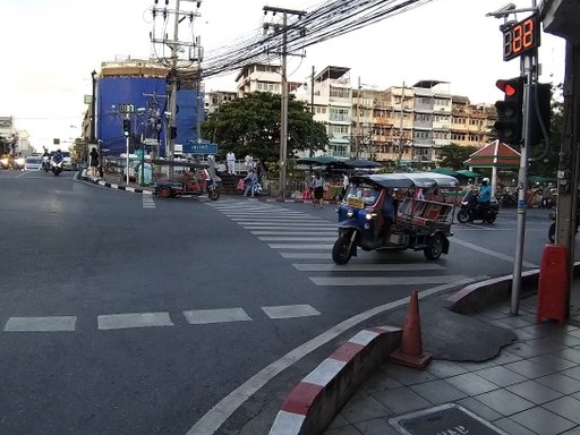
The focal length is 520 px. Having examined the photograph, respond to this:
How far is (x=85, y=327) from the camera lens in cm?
564

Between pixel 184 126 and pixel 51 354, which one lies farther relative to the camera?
pixel 184 126

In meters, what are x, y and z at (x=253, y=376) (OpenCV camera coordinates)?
(-0.32, 1.40, 4.60)

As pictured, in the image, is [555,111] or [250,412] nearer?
[250,412]

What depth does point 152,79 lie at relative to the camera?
202 ft

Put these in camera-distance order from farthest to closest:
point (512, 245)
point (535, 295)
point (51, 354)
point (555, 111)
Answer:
point (555, 111) > point (512, 245) > point (535, 295) > point (51, 354)

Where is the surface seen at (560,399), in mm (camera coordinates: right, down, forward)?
(2266, 1524, 4338)

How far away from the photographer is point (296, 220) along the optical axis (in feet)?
57.2

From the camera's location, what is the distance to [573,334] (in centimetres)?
620

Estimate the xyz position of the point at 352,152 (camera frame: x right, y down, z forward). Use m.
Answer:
(8.45, -8.76, 69.46)

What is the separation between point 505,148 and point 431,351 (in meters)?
10.1

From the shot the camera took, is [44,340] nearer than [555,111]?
Yes

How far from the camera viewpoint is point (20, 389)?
4.14 meters

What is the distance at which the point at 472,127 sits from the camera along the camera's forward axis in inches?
3050

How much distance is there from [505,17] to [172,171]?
19.8 m

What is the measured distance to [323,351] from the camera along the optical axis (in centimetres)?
524

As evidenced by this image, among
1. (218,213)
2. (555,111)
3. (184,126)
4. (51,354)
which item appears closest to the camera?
(51,354)

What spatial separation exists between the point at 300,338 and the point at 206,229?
850 centimetres

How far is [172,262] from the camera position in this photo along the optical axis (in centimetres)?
928

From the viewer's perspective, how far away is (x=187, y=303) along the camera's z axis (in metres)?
6.79

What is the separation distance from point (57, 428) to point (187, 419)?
0.87m

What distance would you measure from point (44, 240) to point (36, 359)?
6.68 metres

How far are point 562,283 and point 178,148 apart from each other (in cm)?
4707
